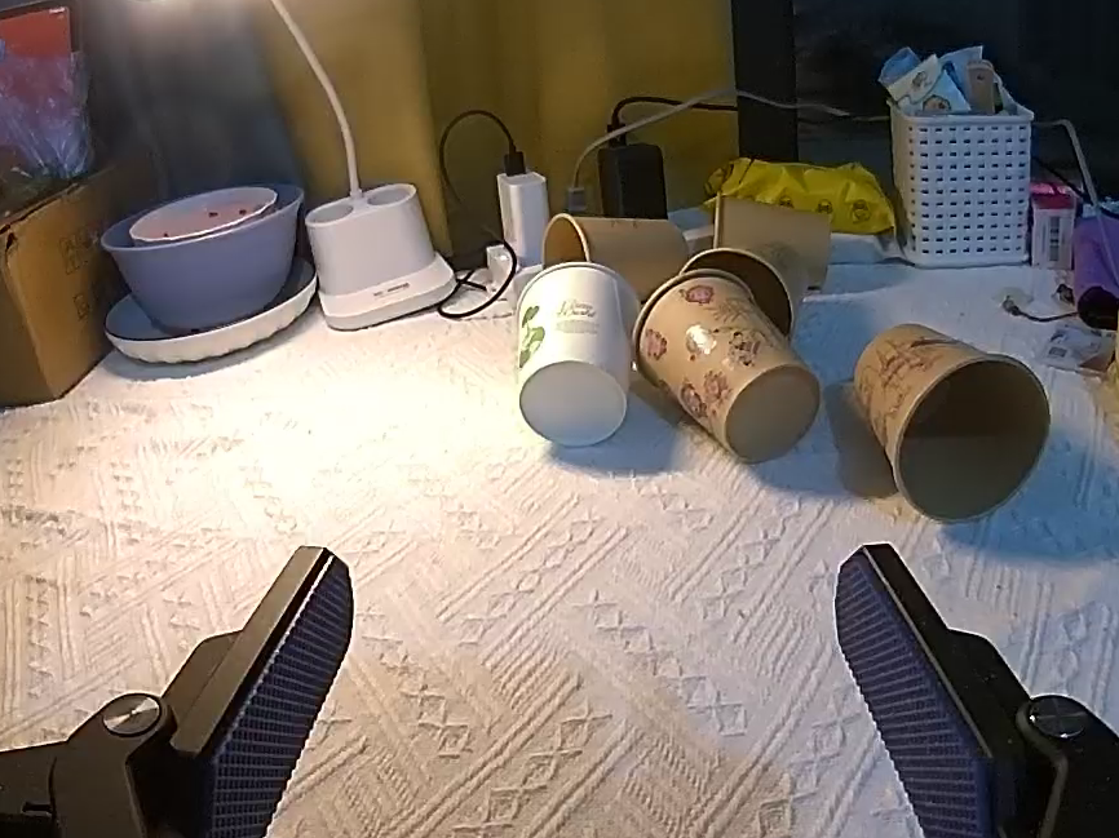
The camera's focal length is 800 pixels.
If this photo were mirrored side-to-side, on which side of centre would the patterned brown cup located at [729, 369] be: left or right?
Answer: left
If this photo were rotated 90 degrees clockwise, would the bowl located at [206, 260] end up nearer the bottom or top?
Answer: top
